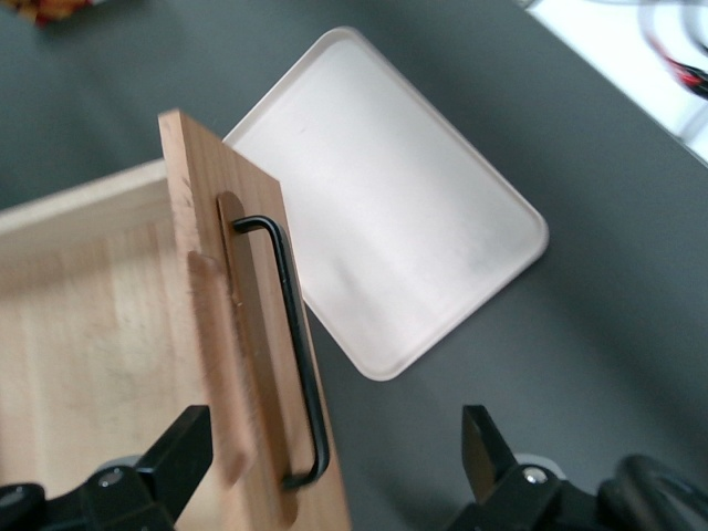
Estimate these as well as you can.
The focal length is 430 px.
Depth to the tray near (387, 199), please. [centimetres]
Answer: 52.9cm
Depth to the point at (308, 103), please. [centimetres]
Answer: 56.7cm
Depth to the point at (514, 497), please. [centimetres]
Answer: 8.8cm
